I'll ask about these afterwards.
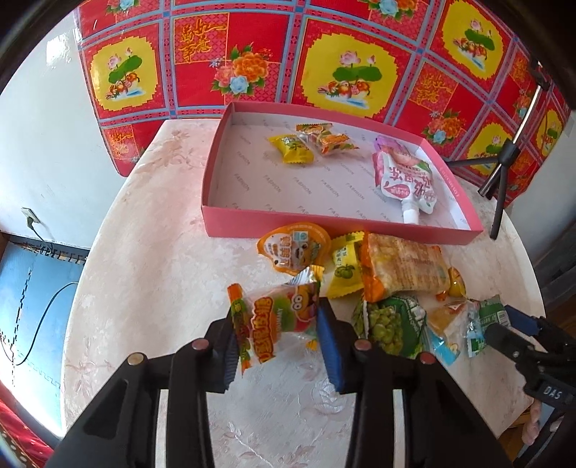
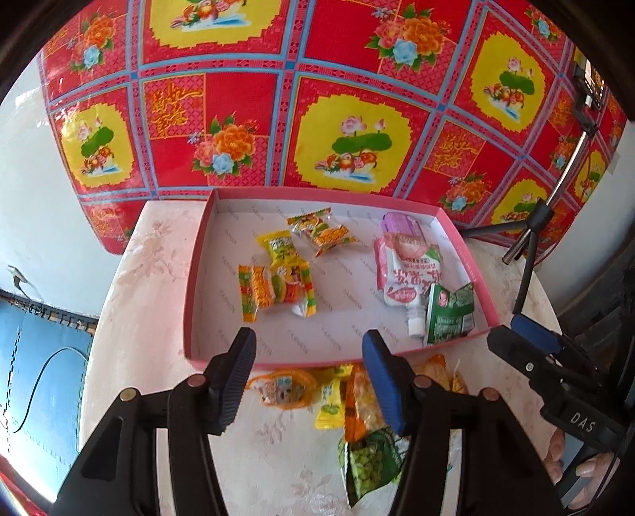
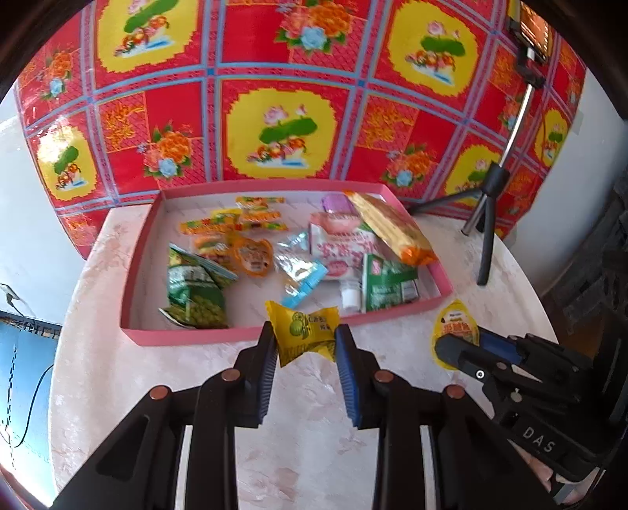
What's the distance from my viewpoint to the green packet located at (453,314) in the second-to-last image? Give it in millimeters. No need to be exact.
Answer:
176
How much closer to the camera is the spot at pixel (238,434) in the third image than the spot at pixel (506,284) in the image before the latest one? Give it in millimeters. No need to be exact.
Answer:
142
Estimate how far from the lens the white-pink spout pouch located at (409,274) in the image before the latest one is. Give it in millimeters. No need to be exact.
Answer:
196
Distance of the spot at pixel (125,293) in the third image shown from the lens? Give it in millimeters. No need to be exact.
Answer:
142
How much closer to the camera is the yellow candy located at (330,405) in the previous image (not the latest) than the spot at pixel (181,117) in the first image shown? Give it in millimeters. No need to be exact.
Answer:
104
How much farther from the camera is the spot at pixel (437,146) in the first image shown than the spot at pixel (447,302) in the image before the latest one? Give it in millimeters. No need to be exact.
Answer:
70
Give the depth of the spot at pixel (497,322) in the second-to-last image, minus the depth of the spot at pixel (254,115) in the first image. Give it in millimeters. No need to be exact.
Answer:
-41
